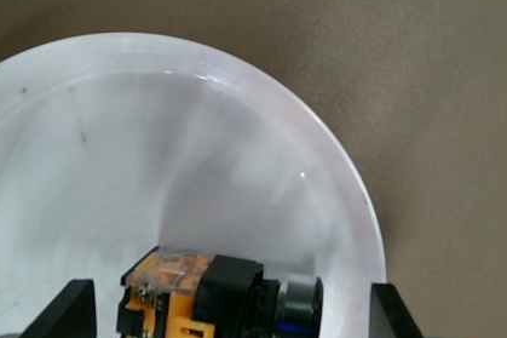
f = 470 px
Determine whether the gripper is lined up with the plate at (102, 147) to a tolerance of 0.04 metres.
no
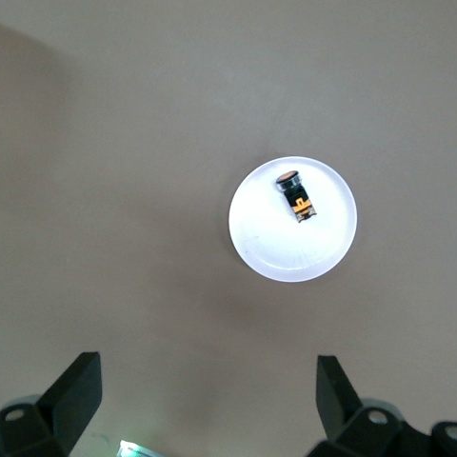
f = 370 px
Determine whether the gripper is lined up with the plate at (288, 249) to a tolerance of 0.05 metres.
no
